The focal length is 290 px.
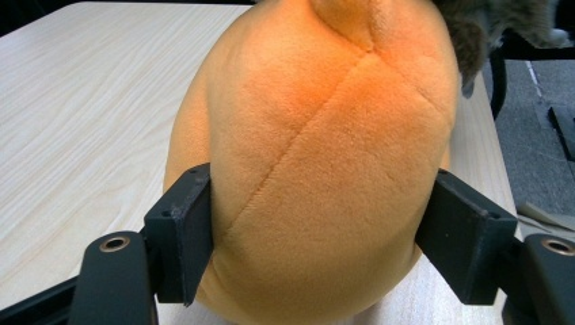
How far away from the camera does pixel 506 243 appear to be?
6.7 cm

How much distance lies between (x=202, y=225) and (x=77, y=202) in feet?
0.534

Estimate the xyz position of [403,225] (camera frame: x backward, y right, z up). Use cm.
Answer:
(-7.6, 3.1, -1.7)

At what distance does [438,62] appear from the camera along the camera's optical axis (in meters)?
0.066

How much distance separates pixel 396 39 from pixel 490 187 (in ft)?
0.504

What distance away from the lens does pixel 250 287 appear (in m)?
0.078

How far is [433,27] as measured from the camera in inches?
2.63

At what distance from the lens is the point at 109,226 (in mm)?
175

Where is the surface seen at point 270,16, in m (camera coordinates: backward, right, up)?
(-0.071, -0.004, 0.035)

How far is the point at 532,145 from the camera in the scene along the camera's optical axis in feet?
3.388

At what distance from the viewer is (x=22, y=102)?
0.924 ft

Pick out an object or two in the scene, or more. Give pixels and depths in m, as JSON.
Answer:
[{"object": "orange plush", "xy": [319, 148], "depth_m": 0.067}]

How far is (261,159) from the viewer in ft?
0.225

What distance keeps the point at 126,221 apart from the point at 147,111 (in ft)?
0.369

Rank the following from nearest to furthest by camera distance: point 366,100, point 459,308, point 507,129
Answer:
point 366,100 < point 459,308 < point 507,129

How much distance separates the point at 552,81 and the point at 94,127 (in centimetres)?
169.3

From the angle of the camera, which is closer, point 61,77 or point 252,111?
point 252,111

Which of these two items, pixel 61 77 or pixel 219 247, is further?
pixel 61 77
